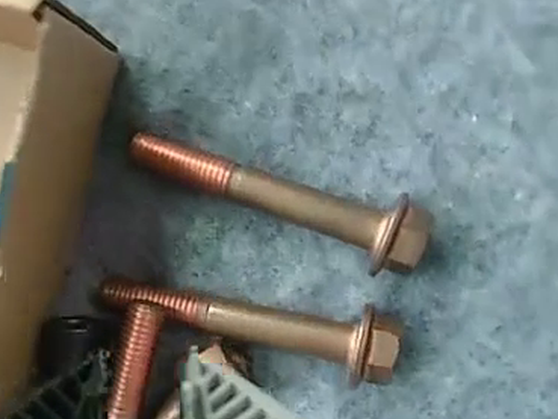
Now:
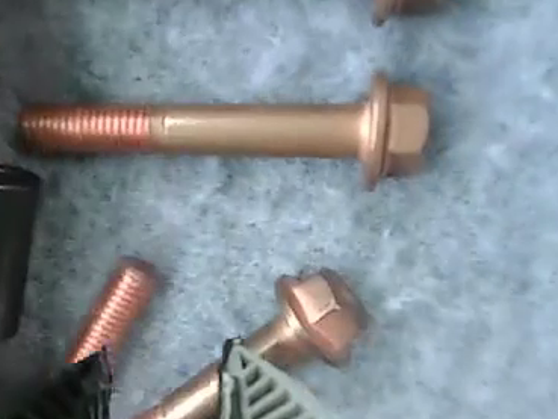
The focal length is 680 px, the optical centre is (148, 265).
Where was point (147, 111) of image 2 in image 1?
[196, 297]
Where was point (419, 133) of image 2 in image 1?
[391, 354]
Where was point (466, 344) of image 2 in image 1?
out of view
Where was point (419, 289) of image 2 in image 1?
out of view
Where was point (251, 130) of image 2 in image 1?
[271, 329]
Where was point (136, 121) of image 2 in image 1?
[188, 304]
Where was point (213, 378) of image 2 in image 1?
out of view
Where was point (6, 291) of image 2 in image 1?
hidden
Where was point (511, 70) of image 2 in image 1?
[469, 322]
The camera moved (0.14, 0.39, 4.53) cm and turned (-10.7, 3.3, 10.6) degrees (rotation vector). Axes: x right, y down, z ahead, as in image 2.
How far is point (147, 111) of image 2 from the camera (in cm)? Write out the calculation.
In image 1: (196, 297)
Lens distortion: small
With the camera's turn undone = (196, 297) rotated by (10.7, -3.3, -10.6) degrees = (150, 164)
Parallax in y = 164 - 111 = 53 px
Pixels from centre = 164 - 265 = -101 px
Depth = (focal length * move down - pixels from centre * move ahead) / parallax = (680 * 0.39 - (-101) * 4.53) / 53 = (265.2 - (-457.53)) / 53 = 722.73 / 53 = 13.6 cm
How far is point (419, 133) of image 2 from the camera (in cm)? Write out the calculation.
In image 1: (391, 354)
Lens distortion: small
With the camera's turn undone = (391, 354) rotated by (10.7, -3.3, -10.6) degrees = (348, 185)
Parallax in x = 348 - 419 = -71 px
Pixels from centre = 348 - 148 = 200 px
Depth = (focal length * move right - pixels from centre * move ahead) / parallax = (680 * 0.14 - 200 * 4.53) / (-71) = (95.2 - 906) / (-71) = -810.8 / (-71) = 11.4 cm
